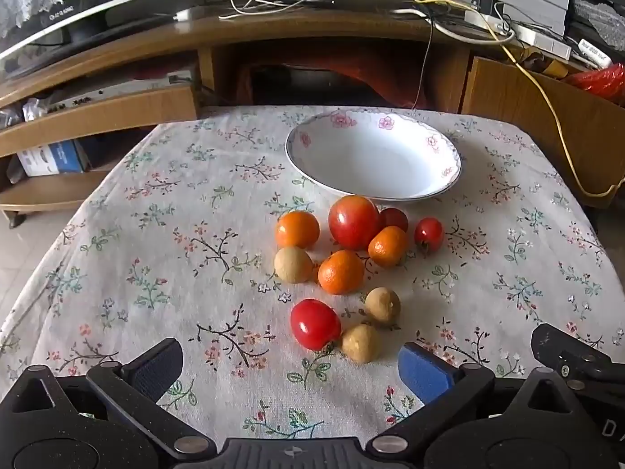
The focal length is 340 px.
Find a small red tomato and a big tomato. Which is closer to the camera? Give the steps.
Small red tomato: at (315, 324), depth ≈ 20.6 cm
Big tomato: at (353, 221), depth ≈ 25.4 cm
Comparison: 20.6 < 25.4
Closer to the camera: small red tomato
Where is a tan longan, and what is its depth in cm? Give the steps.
Location: (361, 343)
Opposite edges: (349, 358), (374, 328)
Apparent span = sqrt((374 - 349)^2 + (358 - 328)^2) = 39 px
Actual span ≈ 2.4 cm
Depth = focal length * actual span / apparent span = 340 * 2.4 / 39 = 20.9 cm
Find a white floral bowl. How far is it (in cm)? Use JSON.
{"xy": [447, 175], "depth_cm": 30.4}
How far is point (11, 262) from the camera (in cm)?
67.9
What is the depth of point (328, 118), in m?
0.374
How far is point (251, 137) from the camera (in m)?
0.408
